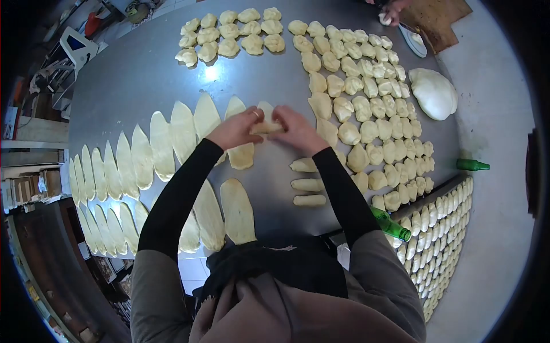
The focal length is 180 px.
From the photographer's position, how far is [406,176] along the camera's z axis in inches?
17.70

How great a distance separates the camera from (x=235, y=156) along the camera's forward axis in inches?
17.08

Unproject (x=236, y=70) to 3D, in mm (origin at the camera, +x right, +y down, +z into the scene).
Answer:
(-93, -283, 421)

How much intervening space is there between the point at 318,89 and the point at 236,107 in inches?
8.71

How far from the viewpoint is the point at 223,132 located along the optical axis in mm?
345

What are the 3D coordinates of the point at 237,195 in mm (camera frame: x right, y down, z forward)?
(-83, 58, 440)

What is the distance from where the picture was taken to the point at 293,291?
15.2cm

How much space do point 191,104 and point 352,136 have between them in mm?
442

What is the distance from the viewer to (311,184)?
1.452ft

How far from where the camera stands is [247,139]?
375 mm

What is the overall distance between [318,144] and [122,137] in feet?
1.828

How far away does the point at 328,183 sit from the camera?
1.170ft

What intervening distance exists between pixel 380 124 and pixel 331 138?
18.2 centimetres

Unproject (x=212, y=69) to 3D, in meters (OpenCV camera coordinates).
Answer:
(-0.162, -0.288, 0.414)

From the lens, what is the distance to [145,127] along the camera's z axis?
40.0cm

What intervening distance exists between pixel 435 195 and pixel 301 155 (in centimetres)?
63.4

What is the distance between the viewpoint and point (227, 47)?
37.9cm

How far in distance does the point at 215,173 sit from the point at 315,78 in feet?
1.195
